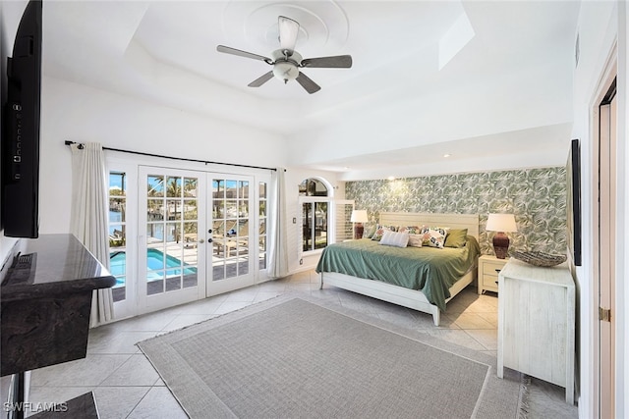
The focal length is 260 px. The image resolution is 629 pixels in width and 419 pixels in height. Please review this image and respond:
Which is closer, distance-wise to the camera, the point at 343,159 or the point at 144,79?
the point at 144,79

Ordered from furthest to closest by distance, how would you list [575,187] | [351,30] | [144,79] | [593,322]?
[144,79] > [351,30] > [575,187] > [593,322]

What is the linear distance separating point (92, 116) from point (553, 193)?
20.0 ft

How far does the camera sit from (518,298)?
215cm

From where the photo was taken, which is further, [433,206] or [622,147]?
[433,206]

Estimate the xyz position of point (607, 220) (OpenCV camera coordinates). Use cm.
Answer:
(156, 6, 140)

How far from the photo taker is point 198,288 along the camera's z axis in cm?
389

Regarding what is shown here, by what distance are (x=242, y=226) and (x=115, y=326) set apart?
2.08 m

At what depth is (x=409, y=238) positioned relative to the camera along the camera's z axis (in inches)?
175

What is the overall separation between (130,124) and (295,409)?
3.56 m

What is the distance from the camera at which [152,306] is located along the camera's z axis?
346 cm

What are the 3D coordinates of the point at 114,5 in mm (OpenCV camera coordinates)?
(-1337, -1366, 1766)

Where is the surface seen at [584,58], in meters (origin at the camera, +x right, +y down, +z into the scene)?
(1.56, -0.88, 1.53)

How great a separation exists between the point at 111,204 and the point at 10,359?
3.23 metres

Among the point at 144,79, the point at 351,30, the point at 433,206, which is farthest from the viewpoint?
the point at 433,206

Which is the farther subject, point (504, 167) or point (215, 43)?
point (504, 167)

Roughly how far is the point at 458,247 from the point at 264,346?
325cm

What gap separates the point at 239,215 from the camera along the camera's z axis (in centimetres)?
442

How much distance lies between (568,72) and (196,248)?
4.59 metres

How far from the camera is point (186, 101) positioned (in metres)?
3.34

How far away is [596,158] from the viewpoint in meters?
1.39

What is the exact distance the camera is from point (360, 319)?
327 centimetres

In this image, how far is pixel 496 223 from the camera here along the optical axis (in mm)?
3850
